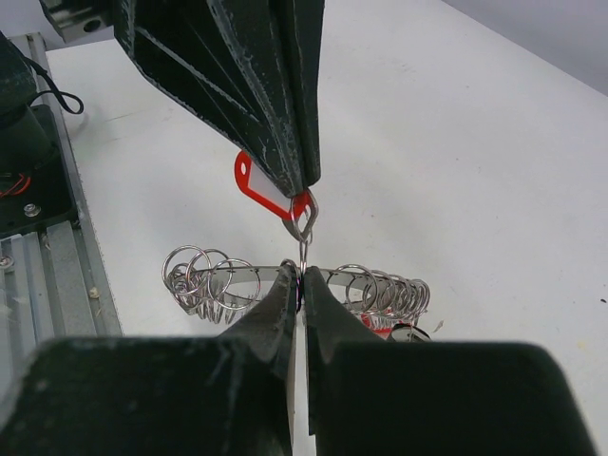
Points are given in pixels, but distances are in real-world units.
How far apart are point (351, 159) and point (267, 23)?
13.32 inches

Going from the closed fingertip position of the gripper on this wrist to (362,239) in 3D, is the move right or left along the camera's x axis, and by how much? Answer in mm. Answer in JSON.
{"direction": "right", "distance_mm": 57}

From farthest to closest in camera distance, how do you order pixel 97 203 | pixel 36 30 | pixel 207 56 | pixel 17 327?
1. pixel 36 30
2. pixel 97 203
3. pixel 17 327
4. pixel 207 56

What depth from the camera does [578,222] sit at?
0.387m

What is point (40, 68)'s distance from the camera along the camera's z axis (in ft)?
1.262

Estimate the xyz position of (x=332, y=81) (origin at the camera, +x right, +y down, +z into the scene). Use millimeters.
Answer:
(38, -215, 529)

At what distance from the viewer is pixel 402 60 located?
57.2 centimetres

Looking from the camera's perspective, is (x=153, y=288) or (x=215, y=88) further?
(x=153, y=288)

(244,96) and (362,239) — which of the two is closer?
(244,96)

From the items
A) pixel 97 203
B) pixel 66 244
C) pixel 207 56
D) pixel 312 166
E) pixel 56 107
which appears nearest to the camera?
pixel 207 56

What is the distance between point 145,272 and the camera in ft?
1.088

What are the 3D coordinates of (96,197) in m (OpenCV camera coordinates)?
(-0.217, -0.035, 0.381)

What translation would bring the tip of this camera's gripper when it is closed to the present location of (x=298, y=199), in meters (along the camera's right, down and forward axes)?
(-0.001, -0.030, 0.005)

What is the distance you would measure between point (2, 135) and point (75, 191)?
77 mm

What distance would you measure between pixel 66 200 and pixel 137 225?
78 mm

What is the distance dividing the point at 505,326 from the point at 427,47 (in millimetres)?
480

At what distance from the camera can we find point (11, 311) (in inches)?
12.09

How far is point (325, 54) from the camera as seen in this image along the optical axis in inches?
22.53

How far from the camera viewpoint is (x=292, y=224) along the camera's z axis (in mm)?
163

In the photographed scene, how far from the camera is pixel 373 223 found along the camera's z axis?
1.231 ft

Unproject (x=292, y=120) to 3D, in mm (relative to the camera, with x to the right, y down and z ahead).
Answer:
(-4, -37, 124)

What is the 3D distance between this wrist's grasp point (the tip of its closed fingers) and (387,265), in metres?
0.212

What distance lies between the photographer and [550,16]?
57.9cm

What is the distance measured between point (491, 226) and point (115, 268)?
1.209ft

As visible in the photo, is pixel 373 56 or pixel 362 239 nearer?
pixel 362 239

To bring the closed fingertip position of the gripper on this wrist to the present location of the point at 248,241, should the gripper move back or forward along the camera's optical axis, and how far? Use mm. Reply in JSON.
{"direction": "forward", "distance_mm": 206}

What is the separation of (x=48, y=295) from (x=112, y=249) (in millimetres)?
63
